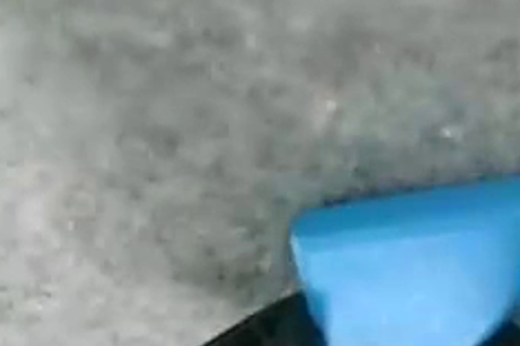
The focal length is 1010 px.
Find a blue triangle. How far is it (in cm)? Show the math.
Location: (434, 287)
Opposite edges: (353, 200), (496, 330)
Size in pixels = sqrt((496 - 353)**2 + (330 - 200)**2) = 193 px
Real size ~ 2.0 cm
Distance = focal length * real size / size in pixels = 1010 * 2.0 / 193 = 10.5 cm
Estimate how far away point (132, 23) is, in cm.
10.0
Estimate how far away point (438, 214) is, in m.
0.102
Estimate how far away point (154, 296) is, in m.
0.115
